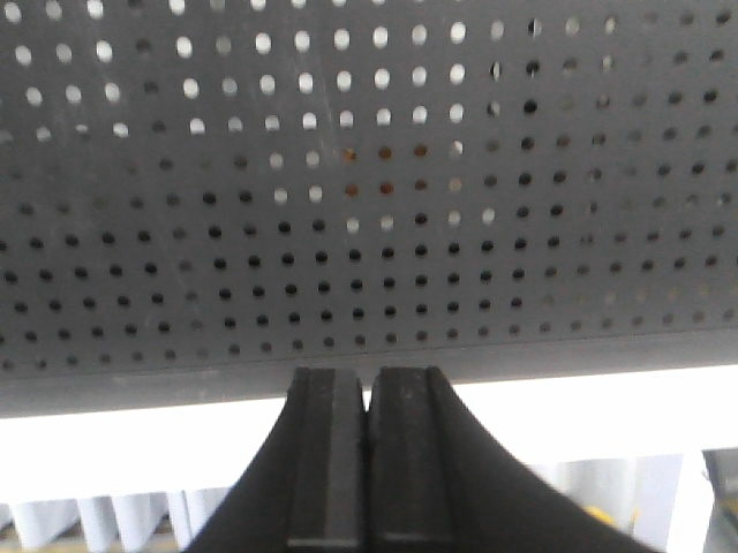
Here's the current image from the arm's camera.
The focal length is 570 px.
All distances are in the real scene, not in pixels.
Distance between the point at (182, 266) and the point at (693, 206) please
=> 0.245 metres
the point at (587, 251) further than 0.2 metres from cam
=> Yes
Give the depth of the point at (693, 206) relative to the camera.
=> 0.275 metres
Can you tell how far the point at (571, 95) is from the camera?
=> 0.249 metres
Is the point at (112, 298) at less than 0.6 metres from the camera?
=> Yes
